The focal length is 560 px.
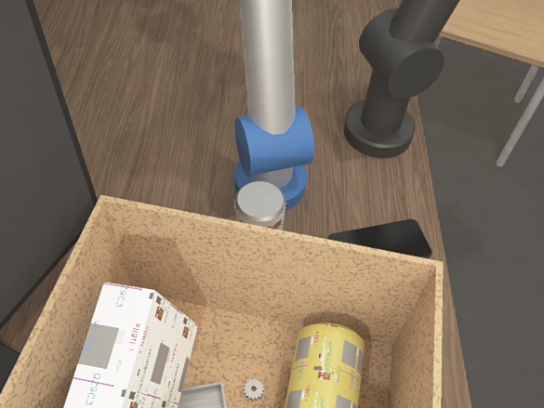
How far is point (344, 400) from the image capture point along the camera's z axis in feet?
2.146

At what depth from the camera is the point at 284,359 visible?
0.766m

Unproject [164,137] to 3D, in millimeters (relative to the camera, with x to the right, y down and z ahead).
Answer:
(-196, -122, 1013)

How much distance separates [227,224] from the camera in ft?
2.082

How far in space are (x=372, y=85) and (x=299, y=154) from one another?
0.202 metres

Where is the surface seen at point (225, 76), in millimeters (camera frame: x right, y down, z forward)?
(-94, -257, 1123)

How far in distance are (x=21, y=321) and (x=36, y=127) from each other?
33.2cm

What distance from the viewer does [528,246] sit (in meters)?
1.786

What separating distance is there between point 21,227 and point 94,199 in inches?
5.12

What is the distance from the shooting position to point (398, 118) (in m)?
0.970

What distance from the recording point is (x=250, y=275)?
713 mm

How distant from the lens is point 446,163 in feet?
6.533

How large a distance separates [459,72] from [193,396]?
1.978 metres

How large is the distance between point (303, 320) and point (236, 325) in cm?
9.6

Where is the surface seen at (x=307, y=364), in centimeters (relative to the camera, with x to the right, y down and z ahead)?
(4.3, 19.8, 68.1)

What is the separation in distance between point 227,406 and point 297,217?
1.075 ft

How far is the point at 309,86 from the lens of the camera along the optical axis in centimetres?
111.8

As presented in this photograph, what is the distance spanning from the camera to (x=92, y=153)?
38.57 inches
